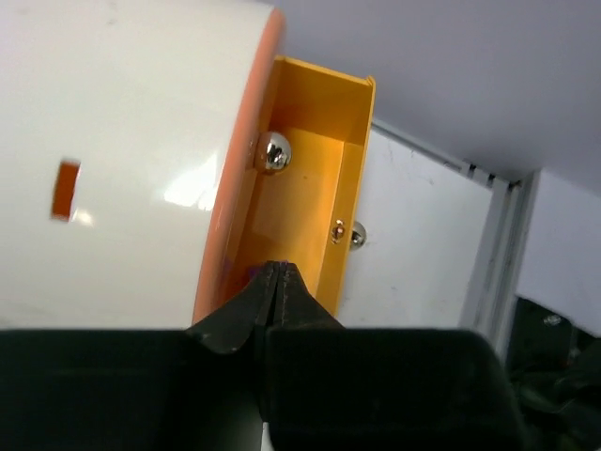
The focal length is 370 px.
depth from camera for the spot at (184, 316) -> About 158 millimeters.
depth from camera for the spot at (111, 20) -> About 151 millimeters.
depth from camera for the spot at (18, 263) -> About 145 millimeters.
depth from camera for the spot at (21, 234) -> About 141 millimeters.
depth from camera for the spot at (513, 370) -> About 394 millimeters.
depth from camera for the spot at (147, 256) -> About 147 millimeters.
